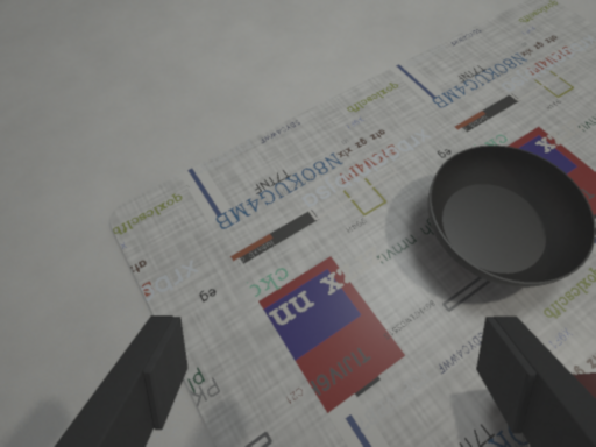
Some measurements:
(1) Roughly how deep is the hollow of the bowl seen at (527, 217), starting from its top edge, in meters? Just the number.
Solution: 0.026
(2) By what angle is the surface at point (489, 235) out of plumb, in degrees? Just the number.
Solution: 90
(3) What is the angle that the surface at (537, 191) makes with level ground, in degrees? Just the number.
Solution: 45
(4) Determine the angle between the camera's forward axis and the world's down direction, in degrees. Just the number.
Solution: 28
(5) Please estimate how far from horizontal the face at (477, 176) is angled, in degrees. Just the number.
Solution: 40
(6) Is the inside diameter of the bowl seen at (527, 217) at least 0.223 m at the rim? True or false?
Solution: false
